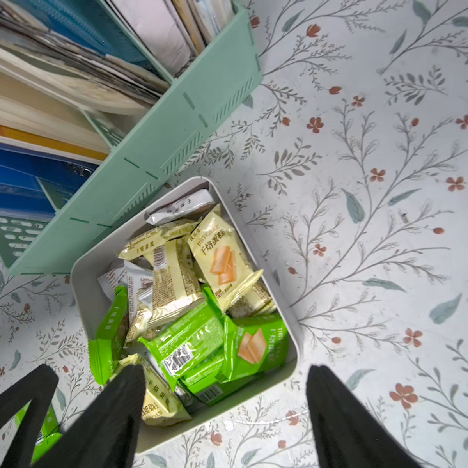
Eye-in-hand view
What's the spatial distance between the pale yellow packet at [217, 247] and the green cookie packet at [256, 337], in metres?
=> Close to 0.081 m.
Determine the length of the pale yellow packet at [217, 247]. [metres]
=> It's 0.075 m long.
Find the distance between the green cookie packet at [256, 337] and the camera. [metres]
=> Looks like 0.228 m.
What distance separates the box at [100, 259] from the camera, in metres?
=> I'd estimate 0.297 m.
